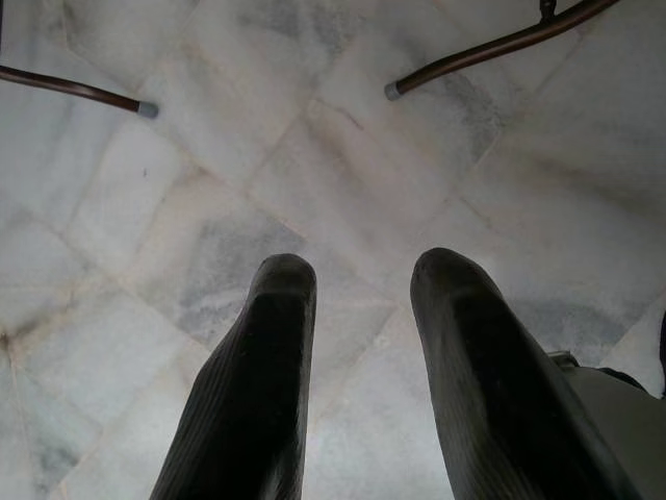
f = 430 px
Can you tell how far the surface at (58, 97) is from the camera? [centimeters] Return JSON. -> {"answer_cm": 78.8}
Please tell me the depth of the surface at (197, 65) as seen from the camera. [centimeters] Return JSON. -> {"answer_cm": 73.2}
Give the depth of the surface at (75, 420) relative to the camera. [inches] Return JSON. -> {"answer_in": 29.2}
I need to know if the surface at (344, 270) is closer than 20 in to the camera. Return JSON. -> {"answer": false}
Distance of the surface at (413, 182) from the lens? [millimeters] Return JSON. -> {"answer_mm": 662}
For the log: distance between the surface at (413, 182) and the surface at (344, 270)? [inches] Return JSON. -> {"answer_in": 6.8}
